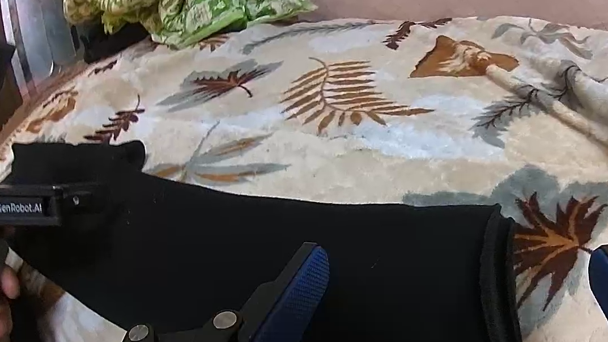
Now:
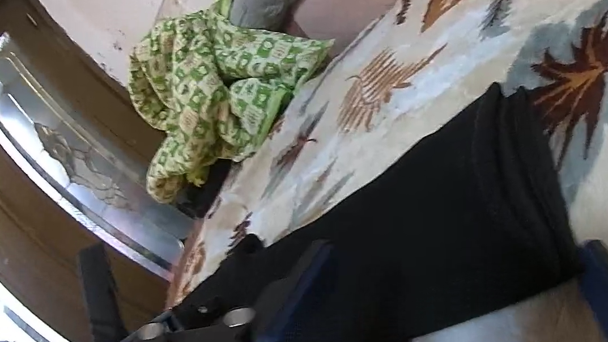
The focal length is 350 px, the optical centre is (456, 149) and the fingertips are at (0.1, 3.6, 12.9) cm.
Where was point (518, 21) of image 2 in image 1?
[514, 145]
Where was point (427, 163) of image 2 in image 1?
[424, 240]
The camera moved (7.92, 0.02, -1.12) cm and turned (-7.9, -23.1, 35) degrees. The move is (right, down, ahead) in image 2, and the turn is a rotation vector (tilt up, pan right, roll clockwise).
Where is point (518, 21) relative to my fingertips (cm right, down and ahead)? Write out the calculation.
Match in image 1: (514, 145)
Lens distortion: small
Without the rotation = (514, 145) rotated by (7.9, 23.1, -35) degrees = (639, 8)
Parallax in x = 639 - 518 = 121 px
Pixels from centre = 639 - 456 = 183 px
Depth = (focal length * move right - pixels from centre * move ahead) / parallax = (350 * 7.92 - 183 * (-1.12)) / 121 = (2772 - (-204.96)) / 121 = 2976.96 / 121 = 24.6 cm
Right of the camera ~ 4.6 cm
Down from the camera ~ -9.5 cm
From the fingertips = (right, down, depth) - fingertips = (4.6, -9.5, 24.6) - (0.1, 3.6, 12.9) = (4.5, -13.1, 11.7) cm
Is that point where the fingertips would close? no
